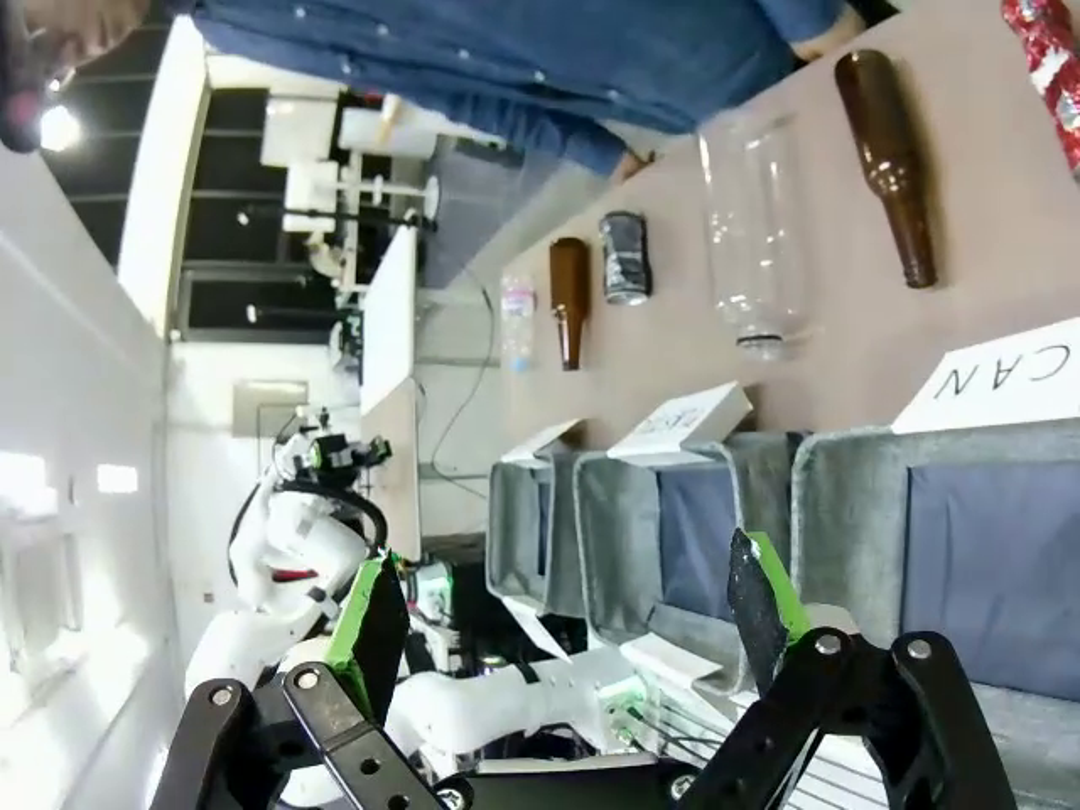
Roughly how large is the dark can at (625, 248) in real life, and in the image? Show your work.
Actual size ~ 12.1 cm
Endpoints: (622, 211), (630, 305)
Size in pixels = sqrt((630 - 622)**2 + (305 - 211)**2) = 94 px
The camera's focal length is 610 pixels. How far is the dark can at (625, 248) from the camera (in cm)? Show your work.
Depth = focal length * actual size / size in pixels = 610 * 12.1 / 94 = 78.5 cm
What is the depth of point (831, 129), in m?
0.474
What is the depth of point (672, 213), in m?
0.703
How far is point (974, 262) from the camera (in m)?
0.354
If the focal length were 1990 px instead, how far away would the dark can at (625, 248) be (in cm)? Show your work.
Depth = focal length * actual size / size in pixels = 1990 * 12.1 / 94 = 256.2 cm
